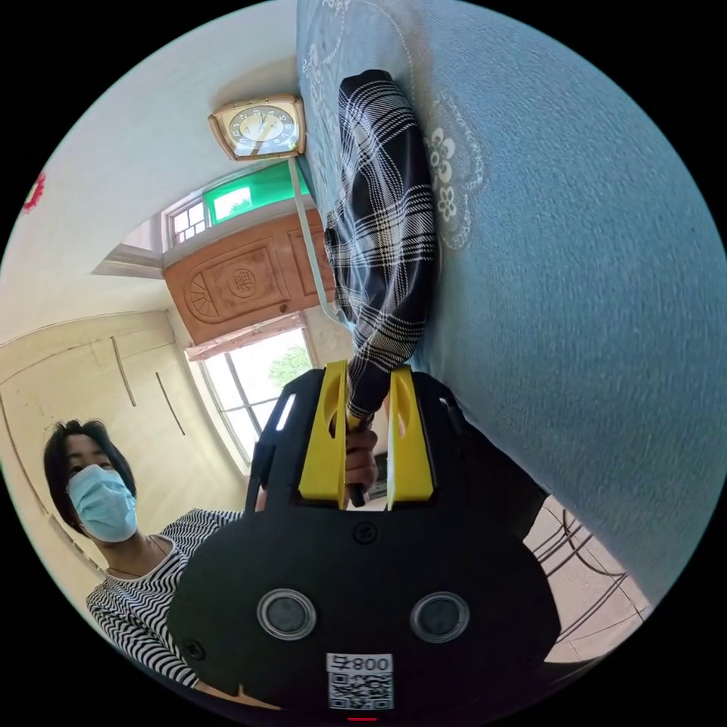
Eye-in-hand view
Relative to the camera, pixel x=244, y=378 sits at a depth of 2.6 metres.
The camera depth at pixel x=290, y=228 is 1.3 metres.
The distance of pixel x=244, y=417 from pixel x=510, y=403 is about 3.4 metres.
Comparing pixel x=244, y=417 with pixel x=181, y=419, the object at greater depth is pixel x=244, y=417.
Looking through the camera, pixel x=263, y=223 is about 1.2 metres away.
